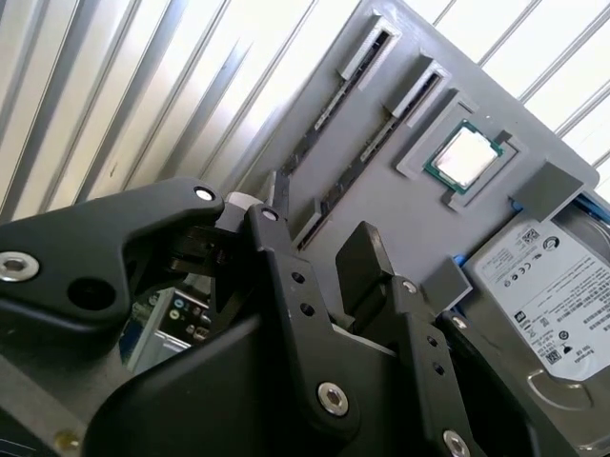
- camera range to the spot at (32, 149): 249 mm
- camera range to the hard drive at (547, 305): 216 mm
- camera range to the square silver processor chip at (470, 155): 238 mm
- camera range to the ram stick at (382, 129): 231 mm
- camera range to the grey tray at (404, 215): 271 mm
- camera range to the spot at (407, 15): 208 mm
